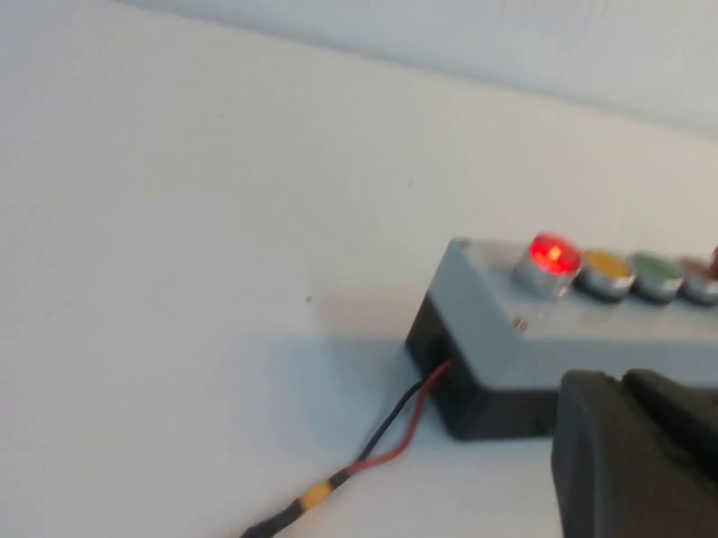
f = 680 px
> which is deeper the spot at pixel (419, 444) or the spot at pixel (226, 219)
Return JSON.
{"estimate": "spot at pixel (226, 219)"}
> Calculate the distance from the spot at pixel (136, 174) to the spot at pixel (143, 331). Use mm. Return JSON.
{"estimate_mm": 160}
> Which sits in front relative to the camera, the spot at pixel (136, 174) or the spot at pixel (662, 445)? Return JSON.
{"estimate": "spot at pixel (662, 445)"}
> Find how much deeper the spot at pixel (390, 20) is than the spot at pixel (143, 331) in this image. Use mm. Return JSON.
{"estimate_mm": 378}
> What's the camera depth reading for the spot at pixel (690, 38), in mm? Return JSON.
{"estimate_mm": 776}
> Between the spot at pixel (390, 20) and the spot at pixel (662, 445), how far is it, in mm? Return JSON.
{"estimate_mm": 685}
